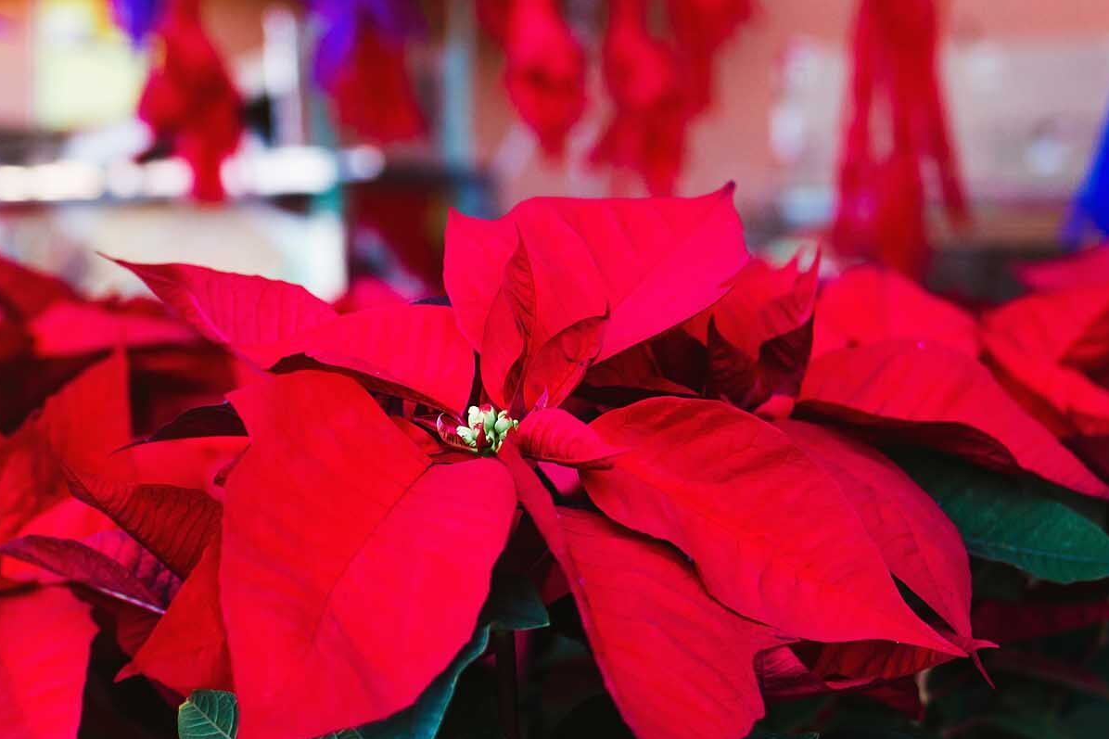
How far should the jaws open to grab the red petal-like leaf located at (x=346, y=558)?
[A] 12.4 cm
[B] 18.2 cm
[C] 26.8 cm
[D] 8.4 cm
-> D
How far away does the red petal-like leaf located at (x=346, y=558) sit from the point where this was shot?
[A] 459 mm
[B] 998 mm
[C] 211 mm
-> A
